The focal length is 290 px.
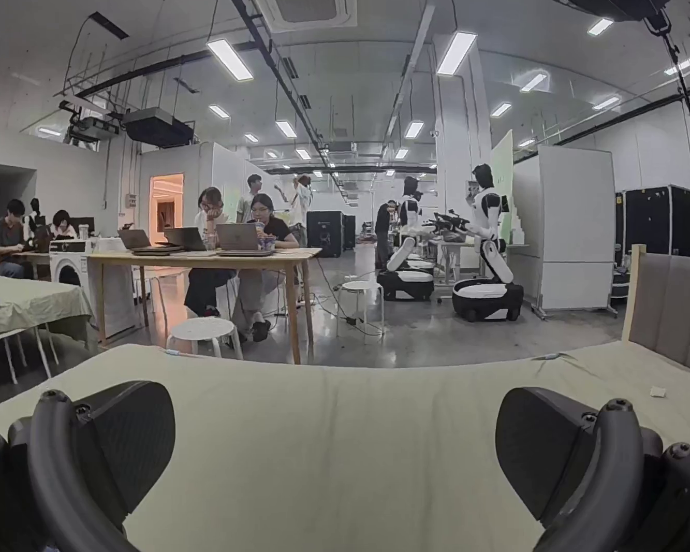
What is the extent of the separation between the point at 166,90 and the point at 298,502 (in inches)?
347.71

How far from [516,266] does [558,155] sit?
145.8cm

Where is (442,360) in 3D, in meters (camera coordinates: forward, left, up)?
(1.958, -0.683, -0.602)

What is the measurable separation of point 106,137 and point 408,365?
313.53 inches

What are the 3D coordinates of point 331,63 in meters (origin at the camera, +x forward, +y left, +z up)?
(5.805, 0.297, 5.033)

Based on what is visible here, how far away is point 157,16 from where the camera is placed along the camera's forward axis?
3.236 m

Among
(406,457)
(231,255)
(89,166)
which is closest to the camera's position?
(406,457)

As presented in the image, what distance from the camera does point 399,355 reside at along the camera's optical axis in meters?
2.085

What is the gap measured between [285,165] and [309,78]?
9.187 feet

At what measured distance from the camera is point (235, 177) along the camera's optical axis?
737.1cm

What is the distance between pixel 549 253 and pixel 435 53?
200.59 inches

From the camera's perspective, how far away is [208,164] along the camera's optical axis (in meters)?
6.110

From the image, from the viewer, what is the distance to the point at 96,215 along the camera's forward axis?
539.9 cm

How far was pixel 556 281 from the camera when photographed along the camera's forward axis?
8.490ft

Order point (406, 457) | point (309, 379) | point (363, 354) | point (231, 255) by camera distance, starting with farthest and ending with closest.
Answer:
point (363, 354)
point (231, 255)
point (309, 379)
point (406, 457)

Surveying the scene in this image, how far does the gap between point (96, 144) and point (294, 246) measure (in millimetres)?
7155

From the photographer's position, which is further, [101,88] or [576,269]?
[101,88]

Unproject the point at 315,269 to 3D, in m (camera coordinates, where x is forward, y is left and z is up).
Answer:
(6.371, 0.639, 0.148)

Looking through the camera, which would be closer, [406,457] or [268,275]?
[406,457]

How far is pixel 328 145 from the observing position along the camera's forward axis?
8323 mm

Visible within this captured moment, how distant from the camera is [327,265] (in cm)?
675.4

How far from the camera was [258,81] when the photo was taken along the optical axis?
244.69 inches

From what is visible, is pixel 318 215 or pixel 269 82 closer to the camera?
pixel 269 82
